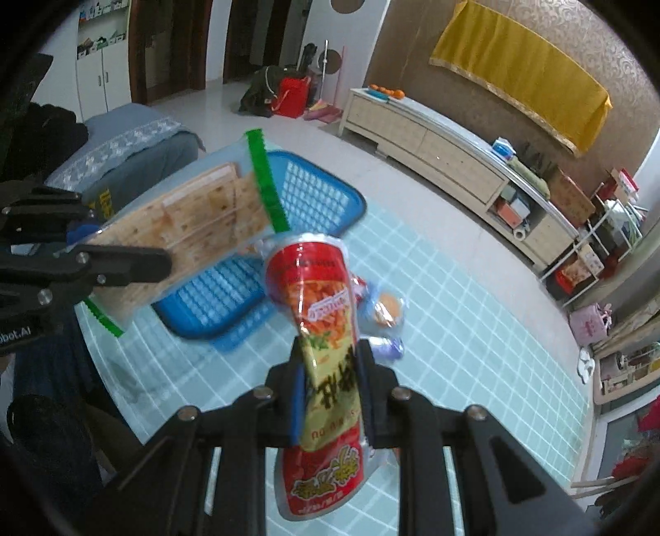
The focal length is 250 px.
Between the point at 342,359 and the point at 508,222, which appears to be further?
the point at 508,222

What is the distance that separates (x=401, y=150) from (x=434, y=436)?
5.421ft

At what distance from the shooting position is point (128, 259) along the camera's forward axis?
0.285 feet

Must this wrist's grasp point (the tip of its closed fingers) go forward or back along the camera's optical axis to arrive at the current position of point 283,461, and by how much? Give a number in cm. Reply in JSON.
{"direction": "back", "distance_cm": 4.7}

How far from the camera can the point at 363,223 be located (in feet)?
1.516

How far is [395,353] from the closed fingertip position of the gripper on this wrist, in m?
0.213

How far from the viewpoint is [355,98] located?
4.310 feet

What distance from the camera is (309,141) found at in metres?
1.458

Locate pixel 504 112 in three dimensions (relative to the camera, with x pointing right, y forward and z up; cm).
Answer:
(111.2, 106.3, 107.8)

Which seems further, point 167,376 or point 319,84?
point 319,84

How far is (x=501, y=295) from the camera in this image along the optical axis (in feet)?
3.562

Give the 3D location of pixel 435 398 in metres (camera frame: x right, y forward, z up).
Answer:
(0.148, 0.309, -0.167)

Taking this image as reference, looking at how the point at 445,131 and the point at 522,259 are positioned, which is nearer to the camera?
the point at 445,131

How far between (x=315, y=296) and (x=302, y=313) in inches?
0.43

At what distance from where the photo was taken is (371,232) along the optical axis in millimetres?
455

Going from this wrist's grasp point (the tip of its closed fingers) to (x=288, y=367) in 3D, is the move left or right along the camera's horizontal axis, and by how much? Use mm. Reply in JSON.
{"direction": "left", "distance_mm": 18}

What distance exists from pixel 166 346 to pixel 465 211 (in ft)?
5.330

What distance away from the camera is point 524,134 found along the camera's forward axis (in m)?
1.066

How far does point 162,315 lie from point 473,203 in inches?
63.67

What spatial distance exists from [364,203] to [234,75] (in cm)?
337.9

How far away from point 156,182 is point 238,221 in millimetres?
705

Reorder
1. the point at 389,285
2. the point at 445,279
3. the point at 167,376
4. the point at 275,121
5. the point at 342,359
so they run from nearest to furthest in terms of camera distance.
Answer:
the point at 342,359, the point at 167,376, the point at 389,285, the point at 445,279, the point at 275,121

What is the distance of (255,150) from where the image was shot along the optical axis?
11.1 centimetres

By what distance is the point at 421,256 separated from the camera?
450 millimetres

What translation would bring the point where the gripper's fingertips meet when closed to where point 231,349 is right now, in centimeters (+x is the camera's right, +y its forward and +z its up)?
(-12.6, 16.1, -4.9)

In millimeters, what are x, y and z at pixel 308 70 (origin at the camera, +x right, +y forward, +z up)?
(-180, 1452, 1629)

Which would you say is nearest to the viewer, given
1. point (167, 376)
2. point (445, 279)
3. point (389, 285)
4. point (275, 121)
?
point (167, 376)
